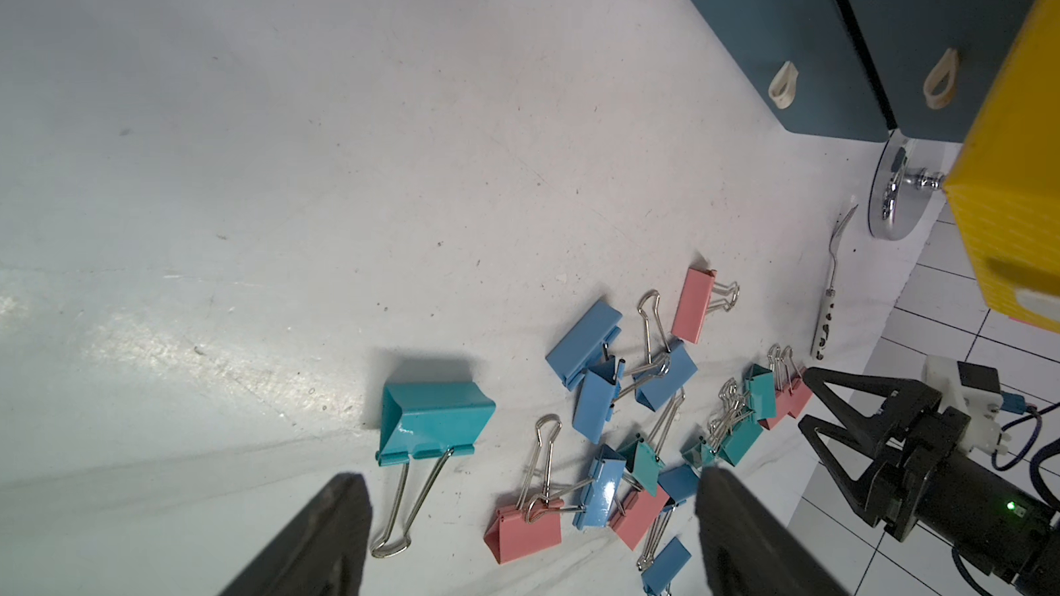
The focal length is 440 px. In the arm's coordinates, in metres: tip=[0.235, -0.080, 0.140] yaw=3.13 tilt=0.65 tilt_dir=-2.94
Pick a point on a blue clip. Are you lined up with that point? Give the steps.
Blue clip: at (596, 329)
Where the gripper would land, going straight down: (343, 280)
Gap right in the image ≈ 0.138 m
Gap up in the image ≈ -0.062 m
Image right, in the arm's axes = (cos(yaw), sin(yaw)) = (cos(3.13), sin(3.13)) = (-1.000, 0.012)
Image up, in the arm's axes = (-sin(yaw), cos(yaw)) = (-0.012, -1.000)
Move = gap right * image right + gap up * image up = 0.138 * (-1.000, 0.012) + (-0.062) * (-0.012, -1.000) = (-0.137, 0.064) m
New position = tip + move = (0.235, -0.080) + (-0.137, 0.064) = (0.098, -0.016) m
Length of the move = sqrt((-0.137)^2 + 0.064^2) = 0.151 m
Lined up (within 0.02 m)? 0.151 >= 0.02, so no
